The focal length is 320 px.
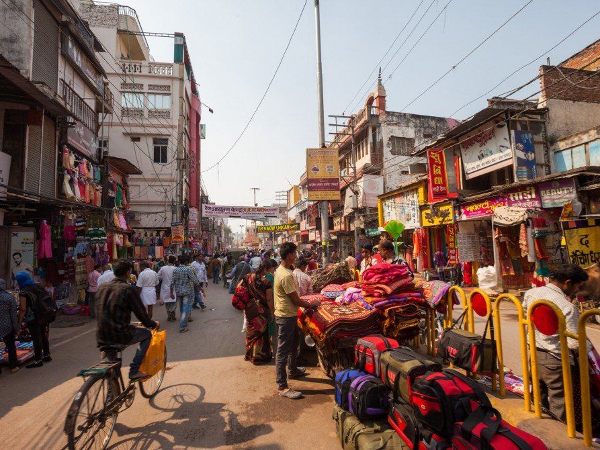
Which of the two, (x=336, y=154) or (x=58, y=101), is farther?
(x=336, y=154)

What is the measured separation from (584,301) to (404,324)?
710 cm

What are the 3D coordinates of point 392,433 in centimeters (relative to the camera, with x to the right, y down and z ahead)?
(79, 177, 270)

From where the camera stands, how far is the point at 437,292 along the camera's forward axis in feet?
14.3

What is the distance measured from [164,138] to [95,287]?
683 inches

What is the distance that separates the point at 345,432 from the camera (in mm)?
2998

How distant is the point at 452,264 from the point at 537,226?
16.2 feet

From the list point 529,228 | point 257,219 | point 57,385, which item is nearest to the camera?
point 57,385

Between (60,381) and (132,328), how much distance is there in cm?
240

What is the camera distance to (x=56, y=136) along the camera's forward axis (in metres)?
11.1

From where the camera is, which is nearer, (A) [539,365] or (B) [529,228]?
(A) [539,365]

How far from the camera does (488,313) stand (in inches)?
135

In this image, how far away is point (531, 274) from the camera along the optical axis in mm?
11322

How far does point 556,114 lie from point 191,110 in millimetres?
29267

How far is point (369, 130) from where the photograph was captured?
25079 millimetres

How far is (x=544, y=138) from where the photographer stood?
1324 cm

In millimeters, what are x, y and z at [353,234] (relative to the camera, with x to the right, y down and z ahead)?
(4863, 891, 29036)

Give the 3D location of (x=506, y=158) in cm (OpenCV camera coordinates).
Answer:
(825, -264, 1261)

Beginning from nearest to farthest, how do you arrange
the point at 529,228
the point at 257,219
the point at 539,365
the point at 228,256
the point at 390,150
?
the point at 539,365, the point at 529,228, the point at 228,256, the point at 390,150, the point at 257,219

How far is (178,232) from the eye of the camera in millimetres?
20982

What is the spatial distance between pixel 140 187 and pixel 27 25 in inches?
552

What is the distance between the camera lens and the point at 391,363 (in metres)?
2.89
